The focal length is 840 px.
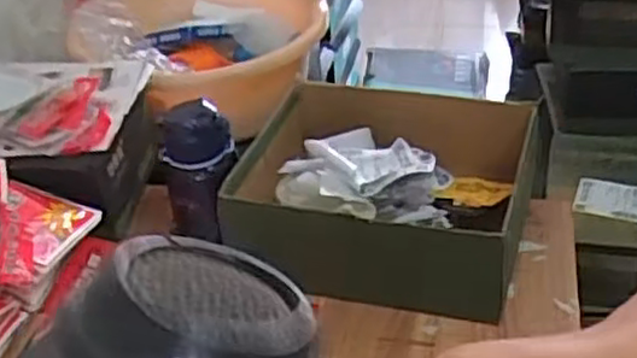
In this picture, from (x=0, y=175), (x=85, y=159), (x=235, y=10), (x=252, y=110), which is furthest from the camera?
(x=235, y=10)

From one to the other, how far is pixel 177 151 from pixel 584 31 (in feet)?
2.250

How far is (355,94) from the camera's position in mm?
1077

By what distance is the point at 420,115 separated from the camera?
106.6cm

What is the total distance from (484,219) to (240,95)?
0.486 metres

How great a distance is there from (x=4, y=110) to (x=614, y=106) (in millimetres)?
912

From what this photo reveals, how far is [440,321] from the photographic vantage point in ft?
3.006

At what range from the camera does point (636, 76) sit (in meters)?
1.306

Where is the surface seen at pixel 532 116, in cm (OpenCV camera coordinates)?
(26.8, -7.8, 102.7)

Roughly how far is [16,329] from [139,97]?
1.162ft

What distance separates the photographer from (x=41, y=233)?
3.014ft

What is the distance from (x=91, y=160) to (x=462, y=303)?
0.453 m

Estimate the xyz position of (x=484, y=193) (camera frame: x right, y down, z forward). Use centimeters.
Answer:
(21.0, 1.8, 104.1)

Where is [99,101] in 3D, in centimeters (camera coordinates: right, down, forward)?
(-27.8, -9.9, 110.0)

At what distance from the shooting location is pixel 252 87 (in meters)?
1.300

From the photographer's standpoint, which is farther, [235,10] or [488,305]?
[235,10]

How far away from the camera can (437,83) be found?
211.5 centimetres

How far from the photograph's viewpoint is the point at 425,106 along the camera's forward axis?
3.470ft

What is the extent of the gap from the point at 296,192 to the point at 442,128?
0.233 metres

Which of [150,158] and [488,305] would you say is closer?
[488,305]

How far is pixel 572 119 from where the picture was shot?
4.433ft

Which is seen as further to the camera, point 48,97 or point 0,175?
point 48,97

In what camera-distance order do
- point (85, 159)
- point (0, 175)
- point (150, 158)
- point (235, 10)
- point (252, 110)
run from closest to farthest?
point (0, 175) < point (85, 159) < point (150, 158) < point (252, 110) < point (235, 10)
